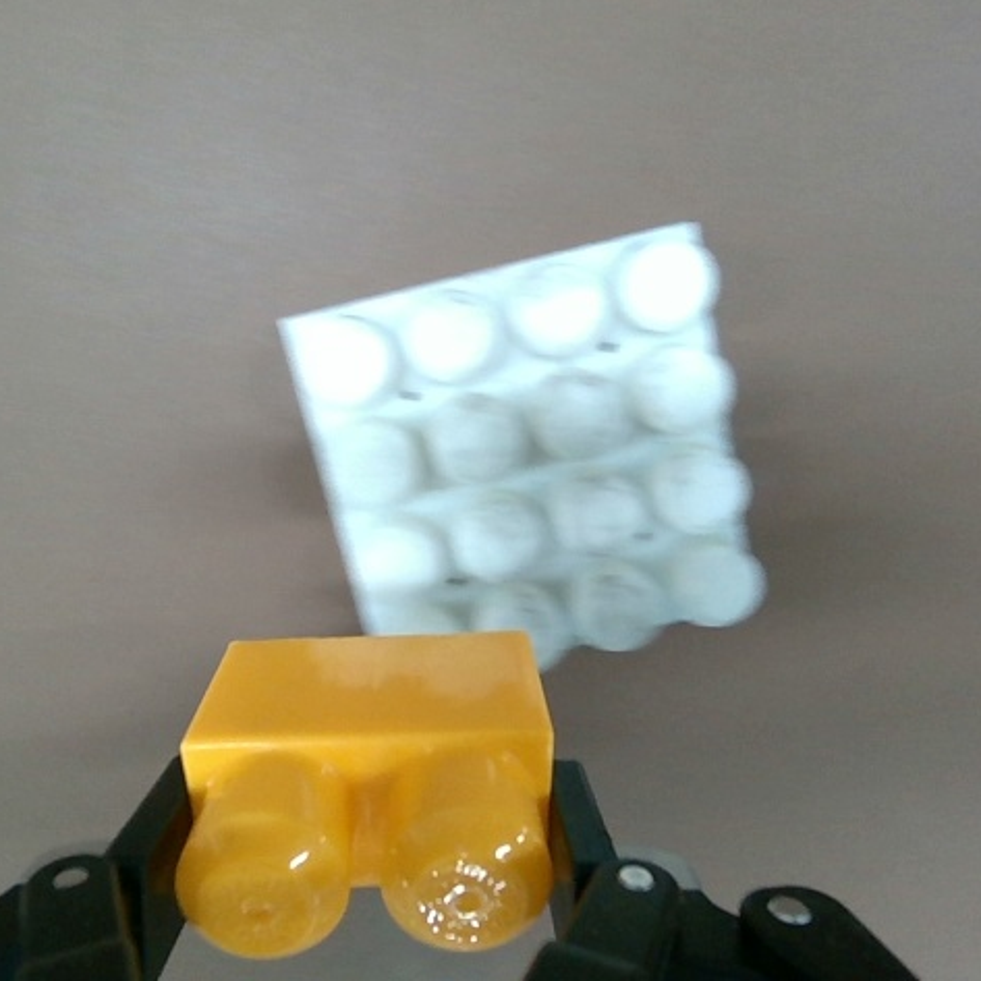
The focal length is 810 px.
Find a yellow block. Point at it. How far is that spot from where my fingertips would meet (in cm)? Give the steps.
Where the fingertips would meet: pixel (377, 796), depth ≈ 16.4 cm
Yellow block: pixel (372, 762), depth ≈ 13.2 cm
Forward = object depth - fingertip depth = 13.2 - 16.4 = -3.2 cm
Right of the fingertips ≈ 0.1 cm
Down from the fingertips ≈ -1.8 cm
Distance = sqrt(forward^2 + right^2 + down^2) = sqrt((-3.2)^2 + 0.1^2 + (-1.8)^2) = 3.7 cm
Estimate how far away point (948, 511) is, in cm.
27.4
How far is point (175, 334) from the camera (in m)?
0.249
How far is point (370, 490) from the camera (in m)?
0.240
